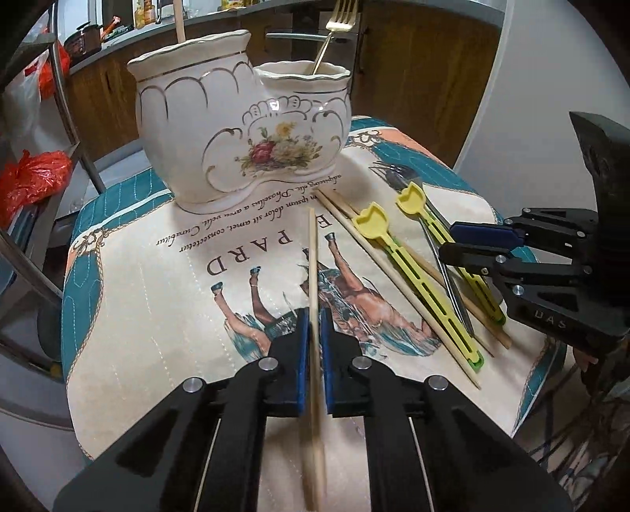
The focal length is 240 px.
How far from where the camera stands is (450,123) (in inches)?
15.78

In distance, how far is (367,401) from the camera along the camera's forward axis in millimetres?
65

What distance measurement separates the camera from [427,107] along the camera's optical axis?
427mm

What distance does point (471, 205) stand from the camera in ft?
0.689

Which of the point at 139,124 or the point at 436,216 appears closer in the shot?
the point at 139,124

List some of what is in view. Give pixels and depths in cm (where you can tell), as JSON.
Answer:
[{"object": "wooden stick", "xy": [179, 19]}, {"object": "metal rack", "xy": [62, 102]}, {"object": "wooden chopstick", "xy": [312, 256], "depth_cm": 15.7}, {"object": "white ceramic two-pot holder", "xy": [221, 130], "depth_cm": 12.4}, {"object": "horse-print cloth", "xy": [157, 315], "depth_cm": 12.8}]

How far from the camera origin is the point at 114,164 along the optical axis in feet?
3.590

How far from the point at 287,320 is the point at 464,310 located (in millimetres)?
120

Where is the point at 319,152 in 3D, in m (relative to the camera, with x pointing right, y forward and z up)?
(0.006, 0.178, 0.084)

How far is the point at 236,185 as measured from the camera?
0.170 m

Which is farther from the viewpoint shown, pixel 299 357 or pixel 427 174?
pixel 427 174

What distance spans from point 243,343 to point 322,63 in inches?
9.19

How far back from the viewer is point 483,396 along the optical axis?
0.348ft

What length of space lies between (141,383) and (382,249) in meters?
0.182

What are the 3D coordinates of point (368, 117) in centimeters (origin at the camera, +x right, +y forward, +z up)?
(8.5, 31.4, 21.2)

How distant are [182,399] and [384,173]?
0.796 ft

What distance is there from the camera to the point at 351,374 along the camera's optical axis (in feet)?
0.249

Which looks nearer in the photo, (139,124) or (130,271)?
(139,124)
